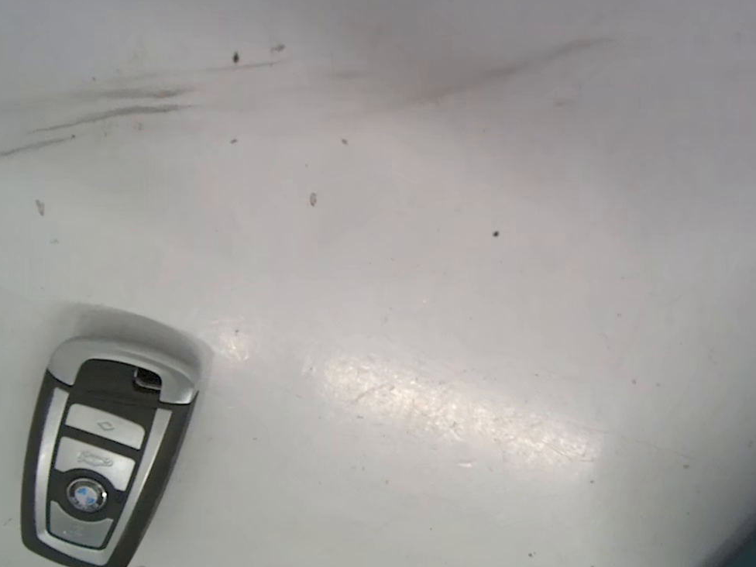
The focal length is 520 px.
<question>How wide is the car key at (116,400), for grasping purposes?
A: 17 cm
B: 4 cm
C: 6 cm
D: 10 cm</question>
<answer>B</answer>
